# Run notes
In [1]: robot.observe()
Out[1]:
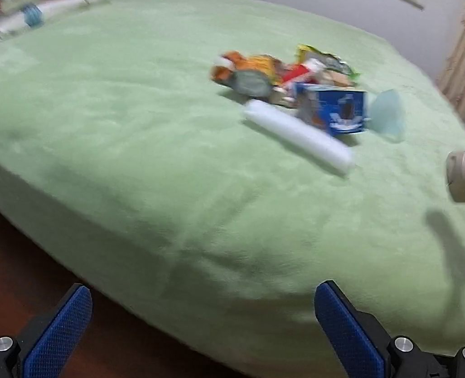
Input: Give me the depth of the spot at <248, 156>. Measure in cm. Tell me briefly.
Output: Close to 25.5 cm.
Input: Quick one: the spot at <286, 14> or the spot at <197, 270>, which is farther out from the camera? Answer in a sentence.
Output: The more distant is the spot at <286, 14>.
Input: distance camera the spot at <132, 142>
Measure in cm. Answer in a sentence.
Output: It's 25.7 cm away.
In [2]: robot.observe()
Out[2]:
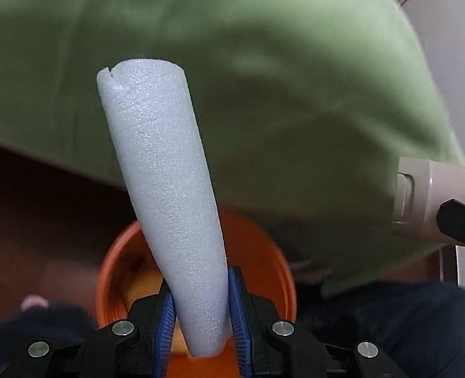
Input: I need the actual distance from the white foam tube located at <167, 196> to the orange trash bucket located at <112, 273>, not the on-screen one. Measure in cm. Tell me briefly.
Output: 20.9 cm or so.
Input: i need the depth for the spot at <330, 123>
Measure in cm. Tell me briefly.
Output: About 21.9 cm from the camera.
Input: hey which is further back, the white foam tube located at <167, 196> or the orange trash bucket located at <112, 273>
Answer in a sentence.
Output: The orange trash bucket is farther.
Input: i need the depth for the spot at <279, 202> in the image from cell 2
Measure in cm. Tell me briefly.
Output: Estimated at 31.7 cm.
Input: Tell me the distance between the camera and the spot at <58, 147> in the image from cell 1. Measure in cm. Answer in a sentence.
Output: It's roughly 25.8 cm from the lens.
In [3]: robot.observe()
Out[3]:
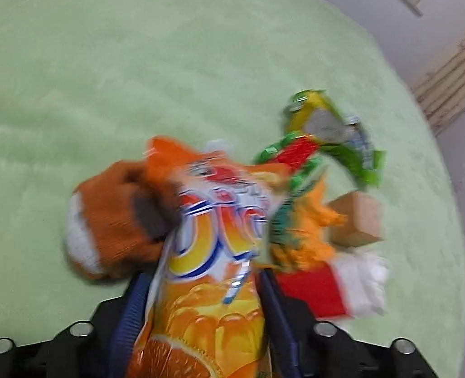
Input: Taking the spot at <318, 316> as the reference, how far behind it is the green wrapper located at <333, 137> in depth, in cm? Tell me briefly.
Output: About 14.7 cm further away.
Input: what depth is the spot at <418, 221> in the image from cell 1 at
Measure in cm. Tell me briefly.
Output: Somewhere near 22.9 cm.
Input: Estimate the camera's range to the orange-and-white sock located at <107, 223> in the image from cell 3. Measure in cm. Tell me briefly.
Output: Roughly 11.0 cm.
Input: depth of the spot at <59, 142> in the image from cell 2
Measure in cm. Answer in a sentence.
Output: The spot at <59, 142> in the image from cell 2 sits about 28.1 cm away.
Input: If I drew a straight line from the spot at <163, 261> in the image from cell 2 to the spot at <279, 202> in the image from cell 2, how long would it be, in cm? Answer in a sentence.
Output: My estimate is 22.4 cm.
